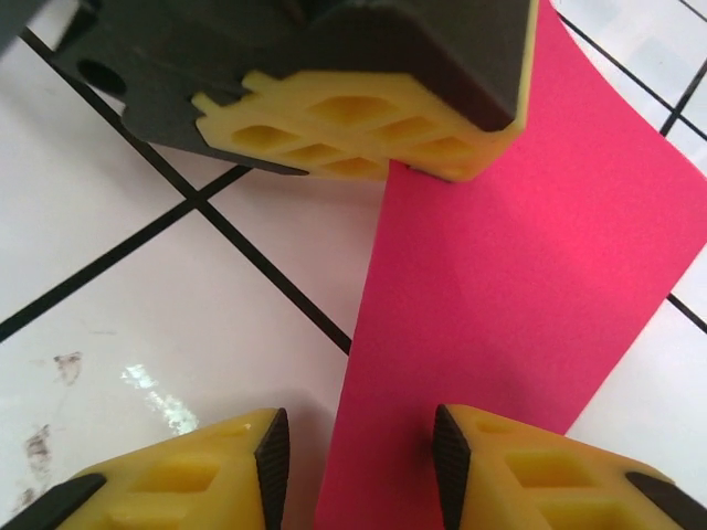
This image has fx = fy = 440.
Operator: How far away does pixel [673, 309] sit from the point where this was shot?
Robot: 15.7 cm
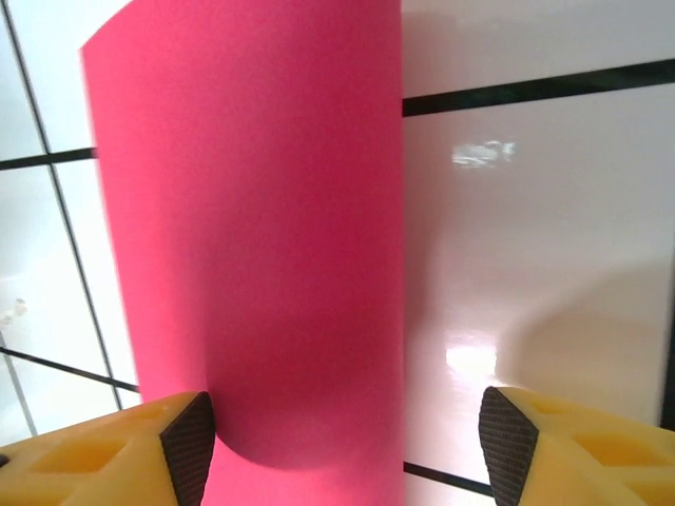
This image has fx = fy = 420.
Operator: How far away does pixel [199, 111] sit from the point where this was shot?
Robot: 8.6 cm
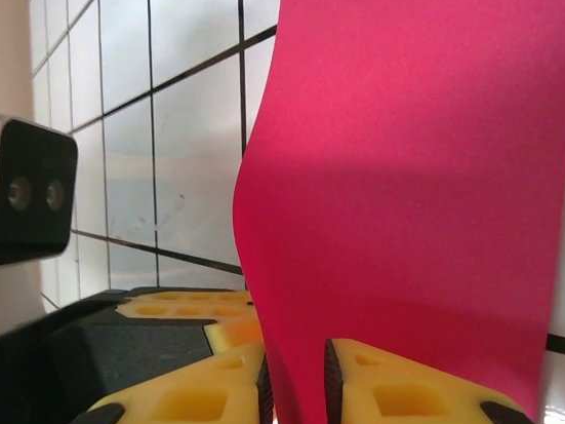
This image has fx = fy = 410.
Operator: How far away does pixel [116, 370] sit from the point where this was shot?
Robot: 11.0 cm
